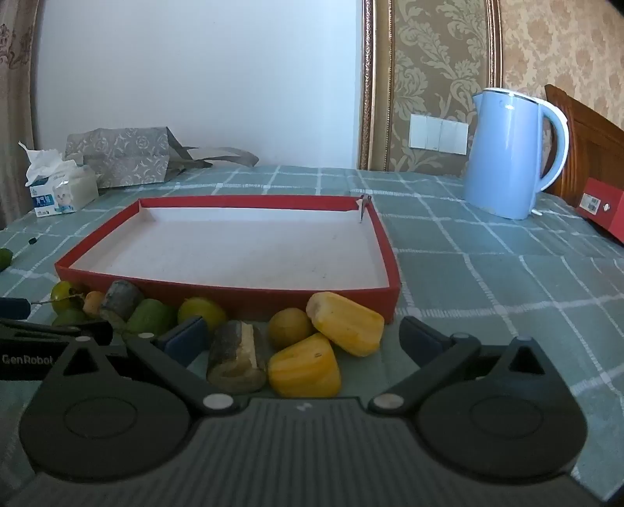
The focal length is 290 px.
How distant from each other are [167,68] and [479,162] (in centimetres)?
85.8

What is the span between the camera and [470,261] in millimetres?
297

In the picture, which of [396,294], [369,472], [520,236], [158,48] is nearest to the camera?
[369,472]

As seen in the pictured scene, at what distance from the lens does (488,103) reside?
401 mm

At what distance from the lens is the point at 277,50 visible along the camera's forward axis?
66.7 centimetres

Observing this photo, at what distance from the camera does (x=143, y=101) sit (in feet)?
2.391

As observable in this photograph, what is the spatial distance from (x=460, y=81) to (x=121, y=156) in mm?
847

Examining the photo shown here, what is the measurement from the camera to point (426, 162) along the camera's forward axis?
0.706 m

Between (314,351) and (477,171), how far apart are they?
1.569 feet

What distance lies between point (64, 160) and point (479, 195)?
799 millimetres

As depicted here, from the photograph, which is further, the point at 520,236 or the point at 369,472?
the point at 520,236

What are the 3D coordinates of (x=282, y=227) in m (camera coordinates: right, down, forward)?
(-0.024, -0.024, 0.355)

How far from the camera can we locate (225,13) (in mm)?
609

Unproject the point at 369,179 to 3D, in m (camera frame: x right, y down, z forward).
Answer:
(0.137, -0.139, 0.579)

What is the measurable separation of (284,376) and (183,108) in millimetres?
842

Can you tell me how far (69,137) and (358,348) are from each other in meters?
0.734

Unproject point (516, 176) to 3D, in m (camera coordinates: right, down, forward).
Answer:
(0.379, -0.126, 0.402)

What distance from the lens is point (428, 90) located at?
24.36 inches

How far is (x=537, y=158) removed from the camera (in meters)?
0.383

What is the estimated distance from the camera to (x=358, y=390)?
0.527 ft

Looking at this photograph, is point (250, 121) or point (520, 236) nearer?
point (520, 236)

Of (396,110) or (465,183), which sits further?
(396,110)

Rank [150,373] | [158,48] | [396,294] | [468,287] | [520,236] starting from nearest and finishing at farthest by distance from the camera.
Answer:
[150,373]
[396,294]
[468,287]
[520,236]
[158,48]
